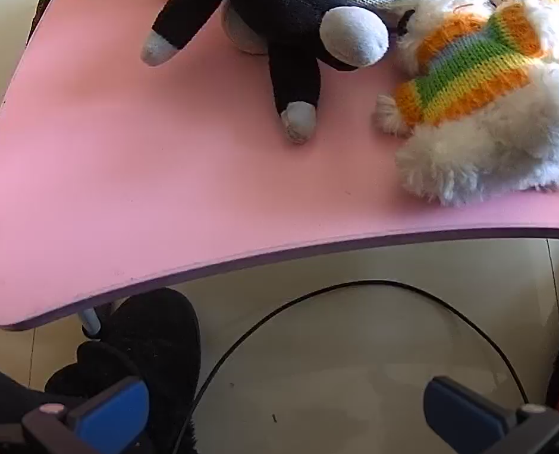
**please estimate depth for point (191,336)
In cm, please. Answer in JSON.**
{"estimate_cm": 40.4}

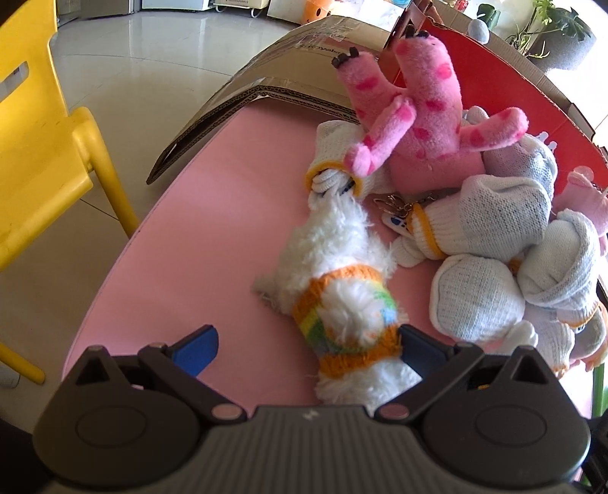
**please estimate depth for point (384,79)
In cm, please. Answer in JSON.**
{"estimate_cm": 13.9}

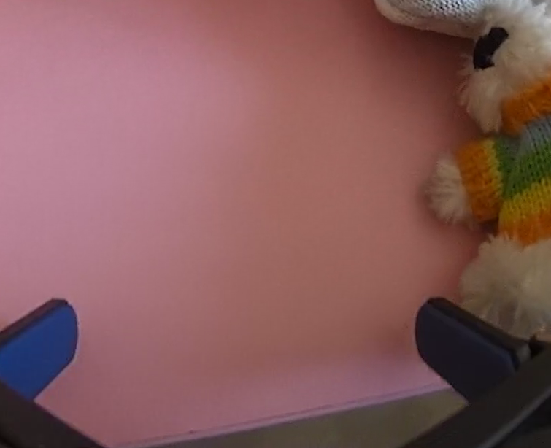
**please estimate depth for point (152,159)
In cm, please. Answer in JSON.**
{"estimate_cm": 17.6}

